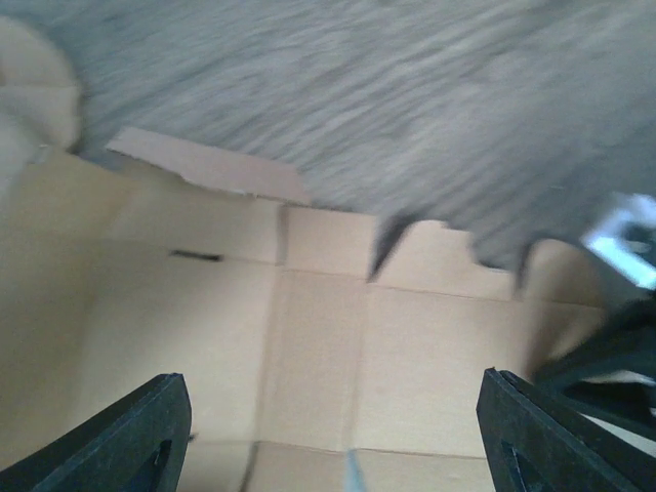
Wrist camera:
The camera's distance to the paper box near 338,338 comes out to 0.26 metres.
